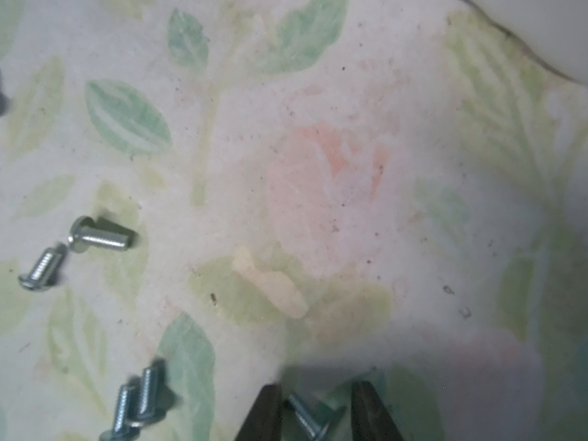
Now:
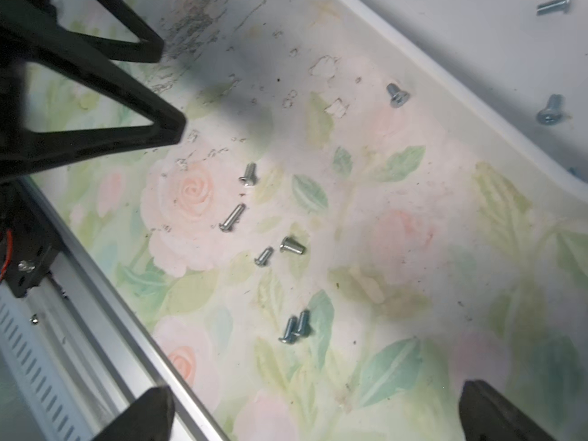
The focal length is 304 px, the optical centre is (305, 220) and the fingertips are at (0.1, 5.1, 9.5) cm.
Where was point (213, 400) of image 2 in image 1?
out of view
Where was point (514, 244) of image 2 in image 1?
[530, 162]
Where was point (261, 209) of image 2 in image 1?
[27, 166]
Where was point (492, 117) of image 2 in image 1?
out of view
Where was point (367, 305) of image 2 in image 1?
[278, 325]
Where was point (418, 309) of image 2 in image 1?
[373, 315]
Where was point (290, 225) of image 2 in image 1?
[95, 190]
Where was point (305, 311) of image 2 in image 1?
[155, 363]
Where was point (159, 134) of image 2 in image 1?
out of view
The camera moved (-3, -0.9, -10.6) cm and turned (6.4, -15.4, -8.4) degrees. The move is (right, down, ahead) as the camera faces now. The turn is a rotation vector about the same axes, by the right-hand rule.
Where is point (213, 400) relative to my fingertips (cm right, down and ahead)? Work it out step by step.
In image 1: out of view, so can't triangulate
Estimated depth ≈ 23.0 cm
Right of the camera ≈ -7.0 cm
Down from the camera ≈ 12.7 cm
Offset = (right, down, depth) - fingertips = (-7.0, 12.7, 23.0) - (0.1, 5.1, 9.5) = (-7.1, 7.6, 13.5) cm
Would closing now pinch that exact spot? no
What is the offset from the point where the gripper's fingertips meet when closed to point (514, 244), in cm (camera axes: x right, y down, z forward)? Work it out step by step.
In image 1: (530, 162)
Lens distortion: small
With the camera's turn undone = (530, 162) rotated by (-6.4, 15.4, 8.4) degrees = (695, 235)
Shift in x = 695 - 514 = 181 px
Pixels from centre = 695 - 305 = 390 px
Depth = (focal length × move right - pixels from centre × move ahead) / shift = (304 × (-3) - 390 × (-10.6)) / 181 = (-912 - (-4134)) / 181 = 3222 / 181 = 17.8 cm
Right of the camera = (x - centre x) × depth / focal length = (514 - 305) × 17.8 / 304 = 12.2 cm
Down from the camera = (y - centre y) × depth / focal length = (244 - 220) × 17.8 / 304 = 1.4 cm
Offset = (right, down, depth) - fingertips = (12.2, 1.4, 17.8) - (0.1, 5.1, 9.5) = (12.1, -3.7, 8.3) cm
Would closing now pinch that exact spot? no
